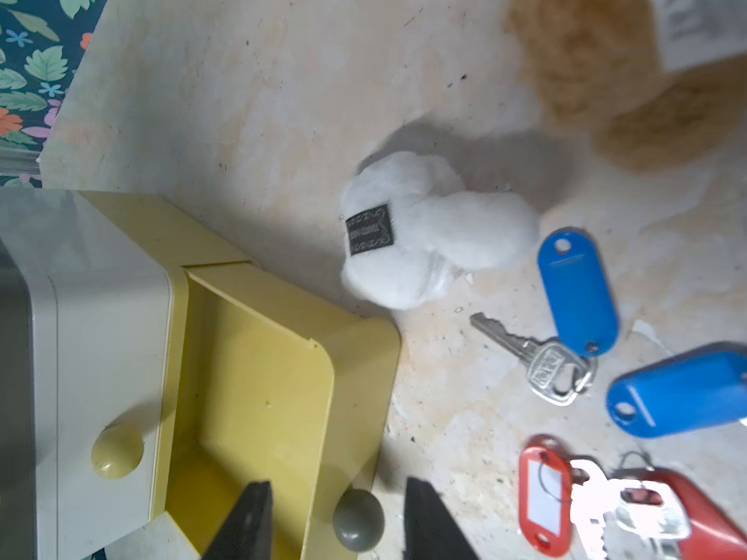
Set the gripper width for the grey knob @ (357,519): how wide is it?
A) 11 millimetres
B) 17 millimetres
C) 27 millimetres
D) 44 millimetres
C
Distance, the grey knob @ (357,519) to the blue-tagged key @ (703,388)?
A) 281 millimetres
B) 161 millimetres
B
Seen from the camera, which is farther off, the blue-tagged key @ (703,388) or the grey knob @ (357,519)?
A) the grey knob
B) the blue-tagged key
A
